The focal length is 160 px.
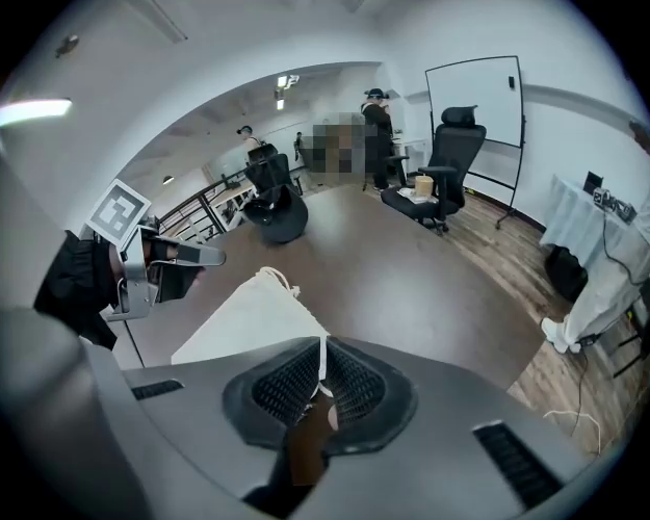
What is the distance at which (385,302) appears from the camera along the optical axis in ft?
0.732

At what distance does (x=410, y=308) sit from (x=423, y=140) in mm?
2737

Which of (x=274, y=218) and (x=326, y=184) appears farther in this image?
(x=326, y=184)

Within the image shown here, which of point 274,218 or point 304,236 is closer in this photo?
point 304,236

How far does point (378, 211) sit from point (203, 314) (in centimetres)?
53.3

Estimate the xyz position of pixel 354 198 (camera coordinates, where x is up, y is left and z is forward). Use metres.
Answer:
(0.224, -0.105, 0.538)

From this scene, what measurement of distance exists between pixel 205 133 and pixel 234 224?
14.057ft

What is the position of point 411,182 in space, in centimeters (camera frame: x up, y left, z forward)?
(132.4, -147.7, 231.7)

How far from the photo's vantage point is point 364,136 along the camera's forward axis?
1797 mm

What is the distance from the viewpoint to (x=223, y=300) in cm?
33.0

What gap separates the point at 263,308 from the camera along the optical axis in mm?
237

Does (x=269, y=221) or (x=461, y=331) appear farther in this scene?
(x=269, y=221)

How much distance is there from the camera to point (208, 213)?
215.0cm

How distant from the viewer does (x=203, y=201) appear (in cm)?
201.6

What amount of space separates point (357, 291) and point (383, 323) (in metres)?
0.069

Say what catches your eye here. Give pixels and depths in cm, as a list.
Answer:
- bag (254, 314): 23.5 cm

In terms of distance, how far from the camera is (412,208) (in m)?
0.933

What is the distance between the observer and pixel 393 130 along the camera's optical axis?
7.115 feet
